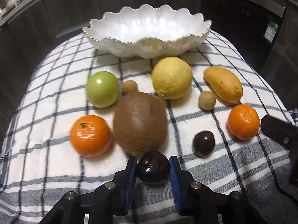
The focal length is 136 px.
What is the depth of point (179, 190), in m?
0.074
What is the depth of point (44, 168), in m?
0.133
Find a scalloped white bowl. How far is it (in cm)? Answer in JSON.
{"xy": [115, 39], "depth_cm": 16.7}
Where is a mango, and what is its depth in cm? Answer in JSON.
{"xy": [223, 84], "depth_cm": 17.0}
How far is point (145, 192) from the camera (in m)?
0.126
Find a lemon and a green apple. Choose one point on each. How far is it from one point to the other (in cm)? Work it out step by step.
Lemon: at (172, 77), depth: about 15.1 cm
Green apple: at (102, 89), depth: about 15.2 cm
Gap across the image: about 8.5 cm
Depth gap = 15.2 - 15.1 = 0.1 cm
Total distance = sqrt(gap across the image^2 + depth gap^2) = sqrt(8.5^2 + 0.1^2) = 8.5 cm
